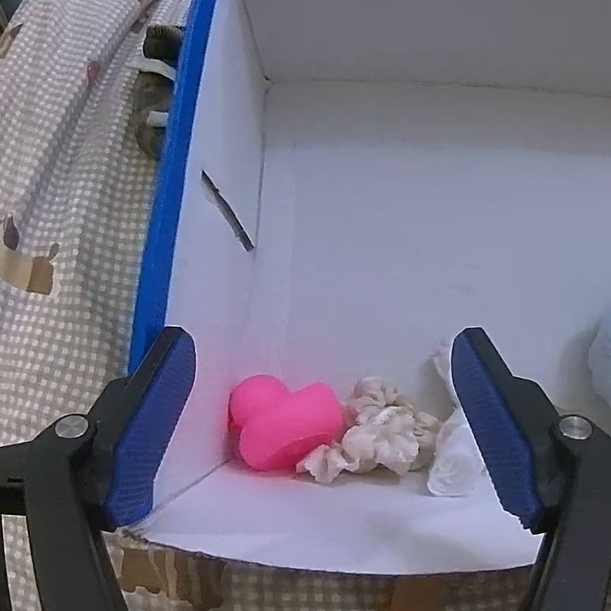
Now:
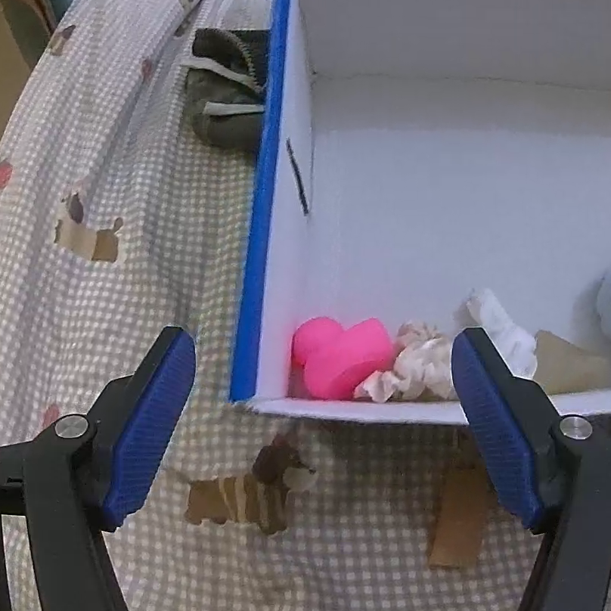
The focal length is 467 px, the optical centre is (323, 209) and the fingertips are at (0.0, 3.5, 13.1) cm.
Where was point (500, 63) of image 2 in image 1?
[485, 66]
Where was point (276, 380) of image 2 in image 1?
[208, 447]
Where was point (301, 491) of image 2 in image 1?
[238, 567]
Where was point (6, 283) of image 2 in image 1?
out of view
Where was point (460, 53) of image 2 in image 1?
[437, 54]
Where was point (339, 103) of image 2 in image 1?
[294, 112]
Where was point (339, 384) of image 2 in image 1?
[278, 459]
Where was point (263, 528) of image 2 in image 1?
[196, 605]
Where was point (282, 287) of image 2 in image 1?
[215, 336]
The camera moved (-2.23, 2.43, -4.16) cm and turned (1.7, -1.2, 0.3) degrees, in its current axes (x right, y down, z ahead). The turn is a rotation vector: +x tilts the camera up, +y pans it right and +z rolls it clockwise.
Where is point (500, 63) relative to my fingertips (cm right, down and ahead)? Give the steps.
Match in image 1: (485, 66)
Lens distortion: too large to triangulate
Depth by eye: about 29.6 cm
Right of the camera: about 12.3 cm
Down from the camera: about -10.1 cm
Offset = (right, down, depth) - fingertips = (12.3, -10.1, 29.6) - (0.0, 3.5, 13.1) = (12.3, -13.6, 16.5) cm
Would closing now pinch that exact spot? no
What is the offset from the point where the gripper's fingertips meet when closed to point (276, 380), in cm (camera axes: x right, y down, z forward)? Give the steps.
Match in image 1: (208, 447)
Lens distortion: too large to triangulate
Depth by eye: about 17.8 cm
Right of the camera: about -1.9 cm
Down from the camera: about 6.9 cm
Offset = (right, down, depth) - fingertips = (-1.9, 6.9, 17.8) - (0.0, 3.5, 13.1) = (-1.9, 3.4, 4.7) cm
Would closing now pinch that exact spot? no
